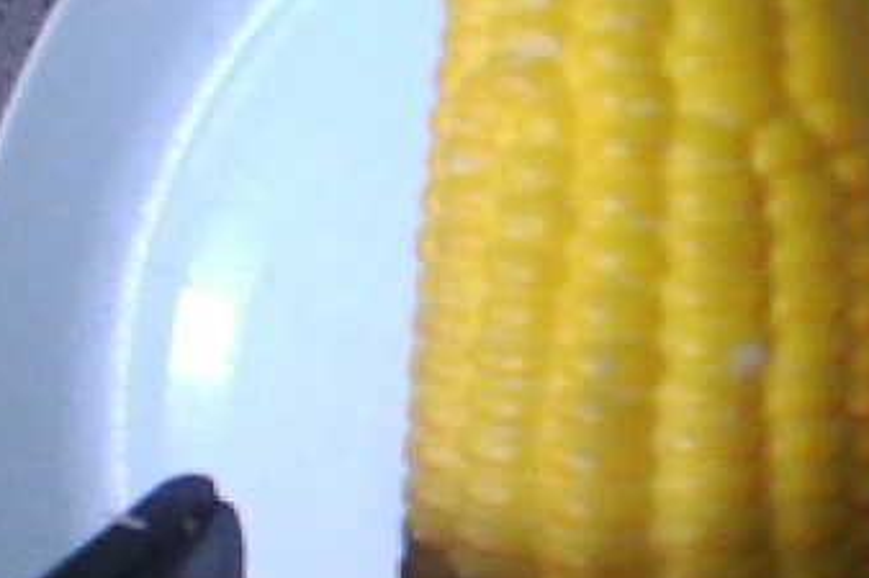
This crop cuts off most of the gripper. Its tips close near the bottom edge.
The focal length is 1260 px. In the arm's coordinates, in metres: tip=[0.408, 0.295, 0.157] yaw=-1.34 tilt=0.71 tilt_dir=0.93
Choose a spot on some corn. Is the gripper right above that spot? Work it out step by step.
Corn: pixel (659, 491)
Where the gripper would land: (628, 559)
Gap right in the picture: about 0.012 m
Gap up in the picture: about 0.006 m
Picture right, in the arm's axes = (cos(yaw), sin(yaw)) = (cos(-1.34), sin(-1.34)) = (0.229, -0.973)
Picture up, in the arm's axes = (-sin(yaw), cos(yaw)) = (0.973, 0.229)
Move = gap right * picture right + gap up * picture up = 0.012 * (0.229, -0.973) + 0.006 * (0.973, 0.229) = (0.009, -0.010) m
Target = tip + move = (0.408, 0.295) + (0.009, -0.010) = (0.417, 0.285) m
Distance to move = sqrt(0.009^2 + (-0.010)^2) = 0.013 m
Lined up (within 0.02 m)? 0.013 < 0.02, so yes
